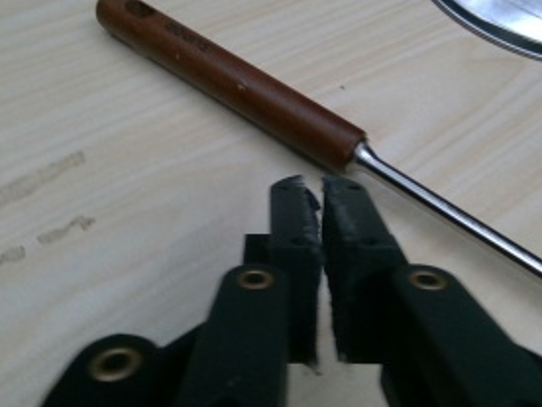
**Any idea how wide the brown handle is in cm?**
1.8

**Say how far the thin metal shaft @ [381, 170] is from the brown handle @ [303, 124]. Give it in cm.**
3.2

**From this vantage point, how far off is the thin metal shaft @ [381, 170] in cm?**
14.9

